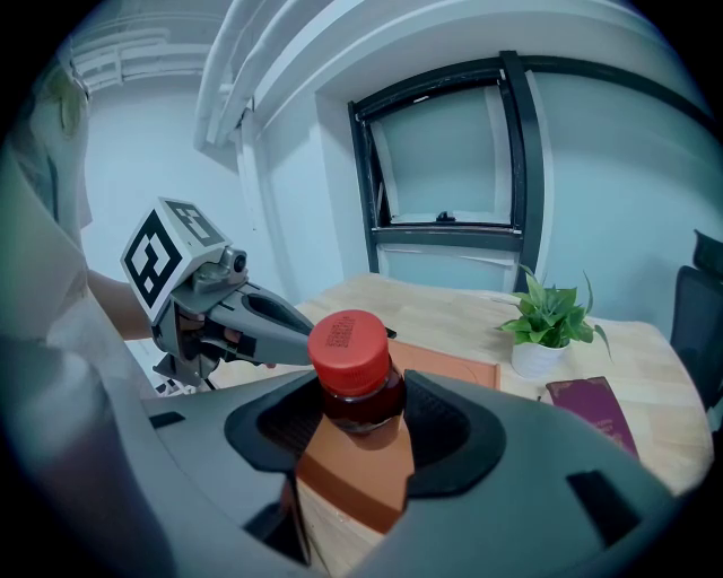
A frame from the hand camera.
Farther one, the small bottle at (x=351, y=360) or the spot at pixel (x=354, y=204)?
The spot at pixel (x=354, y=204) is further.
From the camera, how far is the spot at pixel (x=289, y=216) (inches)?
About 46.6 in from the camera.
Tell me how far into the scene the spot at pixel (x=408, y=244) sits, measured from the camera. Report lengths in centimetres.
Roughly 102.3 cm from the viewpoint.
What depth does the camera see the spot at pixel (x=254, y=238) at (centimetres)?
Around 123.3 cm.
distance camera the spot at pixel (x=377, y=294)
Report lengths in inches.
About 26.1 in from the camera.
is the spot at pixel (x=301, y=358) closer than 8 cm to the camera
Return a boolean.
false
